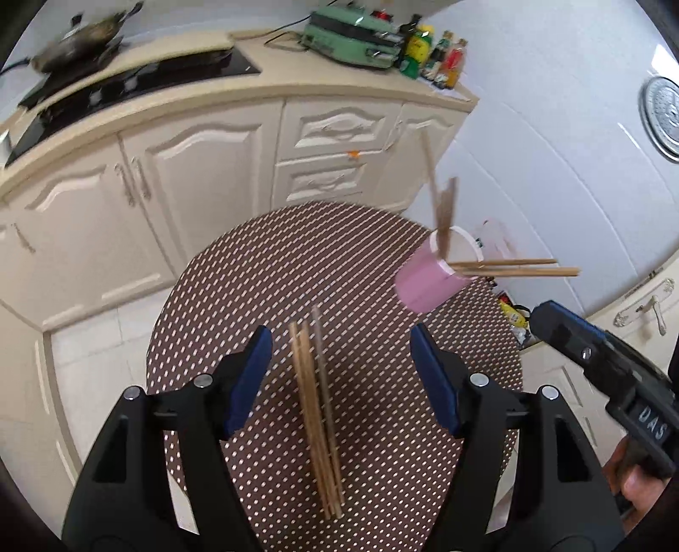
how far the surface at (296, 355) from the surface at (506, 143)
A. 169.3 cm B. 104.1 cm
B.
Depth of the surface at (296, 355) from the viewer?
A. 28.2 cm B. 9.6 cm C. 19.7 cm D. 13.7 cm
A.
From the brown dotted cloth at (263, 272), how far is the surface at (244, 275)?
A. 1.2 cm B. 0.6 cm C. 2.6 cm D. 5.5 cm
C.
Work out how far the brown dotted cloth at (263, 272) is from the camera's viewpoint.
A. 70.4 cm B. 150.5 cm C. 32.9 cm
C.
Which lies at a shorter distance from the camera: the surface at (195, 72) or the surface at (506, 143)?
A. the surface at (195, 72) B. the surface at (506, 143)
A.
